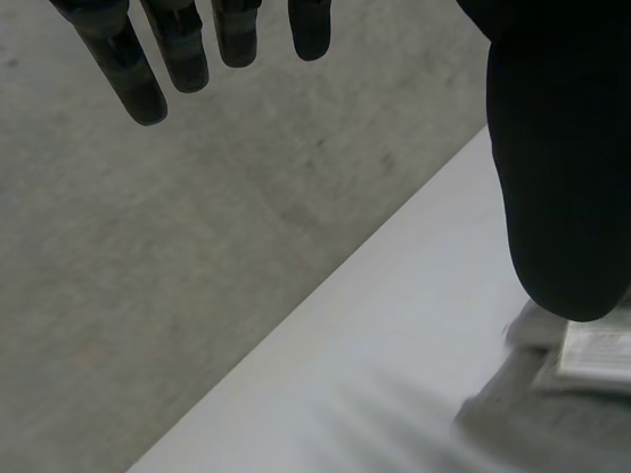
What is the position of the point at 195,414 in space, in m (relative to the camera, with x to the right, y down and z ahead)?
(-0.160, 0.237, 0.601)

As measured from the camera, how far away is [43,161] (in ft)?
1.871

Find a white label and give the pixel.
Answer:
(606, 351)

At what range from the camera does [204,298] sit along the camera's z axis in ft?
2.088

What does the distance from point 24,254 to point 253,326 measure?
309 mm

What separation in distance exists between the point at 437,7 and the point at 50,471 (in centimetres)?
92.3

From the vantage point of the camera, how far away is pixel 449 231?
52.0 centimetres

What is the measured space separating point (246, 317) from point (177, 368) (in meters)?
0.116

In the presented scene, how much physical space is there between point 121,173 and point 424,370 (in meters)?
0.468

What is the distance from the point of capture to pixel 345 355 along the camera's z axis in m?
0.454

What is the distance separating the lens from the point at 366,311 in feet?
1.651

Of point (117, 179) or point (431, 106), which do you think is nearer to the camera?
point (117, 179)

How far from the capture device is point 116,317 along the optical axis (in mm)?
597

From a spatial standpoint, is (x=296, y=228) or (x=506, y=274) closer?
(x=506, y=274)

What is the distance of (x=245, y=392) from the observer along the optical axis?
55.2cm

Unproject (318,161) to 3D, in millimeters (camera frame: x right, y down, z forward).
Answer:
(5, -118, 701)

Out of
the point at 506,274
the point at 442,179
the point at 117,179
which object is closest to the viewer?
the point at 506,274

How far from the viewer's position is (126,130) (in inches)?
23.83
